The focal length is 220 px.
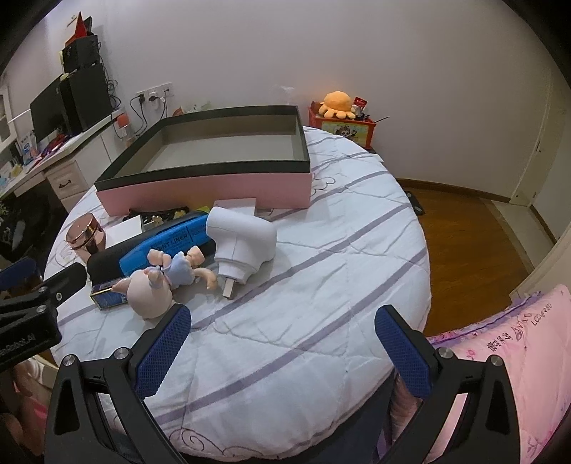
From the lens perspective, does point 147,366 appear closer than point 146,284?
Yes

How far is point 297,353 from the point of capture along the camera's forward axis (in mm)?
143

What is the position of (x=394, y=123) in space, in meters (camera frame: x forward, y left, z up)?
(1.125, -0.729, 0.780)

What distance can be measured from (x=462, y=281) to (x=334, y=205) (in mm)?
1258

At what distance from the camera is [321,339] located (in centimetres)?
15.0

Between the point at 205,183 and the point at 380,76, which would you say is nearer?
the point at 205,183

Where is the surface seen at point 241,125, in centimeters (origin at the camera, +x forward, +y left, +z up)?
(37.9, 7.8, 23.1)

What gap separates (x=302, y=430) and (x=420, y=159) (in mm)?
1768

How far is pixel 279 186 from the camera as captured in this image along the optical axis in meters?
0.224

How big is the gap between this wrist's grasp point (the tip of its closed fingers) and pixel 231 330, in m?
0.055

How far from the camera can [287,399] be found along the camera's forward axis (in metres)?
0.121

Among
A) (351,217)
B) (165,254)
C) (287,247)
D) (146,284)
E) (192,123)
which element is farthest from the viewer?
(192,123)

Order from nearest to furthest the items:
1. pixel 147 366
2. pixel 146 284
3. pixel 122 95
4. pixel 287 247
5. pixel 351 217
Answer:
pixel 147 366
pixel 146 284
pixel 287 247
pixel 351 217
pixel 122 95

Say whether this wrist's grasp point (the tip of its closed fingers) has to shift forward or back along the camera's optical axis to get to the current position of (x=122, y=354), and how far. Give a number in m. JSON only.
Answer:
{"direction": "back", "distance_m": 0.069}

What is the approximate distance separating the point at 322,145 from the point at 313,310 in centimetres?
29.7

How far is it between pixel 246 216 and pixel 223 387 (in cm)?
13.0

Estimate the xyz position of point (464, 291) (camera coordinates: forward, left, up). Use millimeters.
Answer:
(920, -1051, -265)

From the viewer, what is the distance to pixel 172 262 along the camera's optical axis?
16.1cm

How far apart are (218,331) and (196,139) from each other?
1.240 feet

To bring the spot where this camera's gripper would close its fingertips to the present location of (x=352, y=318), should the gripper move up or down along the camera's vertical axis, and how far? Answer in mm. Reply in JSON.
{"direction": "down", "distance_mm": 21}

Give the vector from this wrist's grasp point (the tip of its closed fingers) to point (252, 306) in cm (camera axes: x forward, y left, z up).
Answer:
(4.0, 2.4, -1.2)

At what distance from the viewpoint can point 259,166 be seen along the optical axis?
208 mm

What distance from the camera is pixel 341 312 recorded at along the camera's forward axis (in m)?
0.164

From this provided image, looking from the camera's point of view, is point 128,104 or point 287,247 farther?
point 128,104

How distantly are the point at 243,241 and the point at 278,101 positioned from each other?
45.55 inches

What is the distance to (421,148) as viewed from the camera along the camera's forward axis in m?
1.253

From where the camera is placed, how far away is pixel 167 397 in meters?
0.115
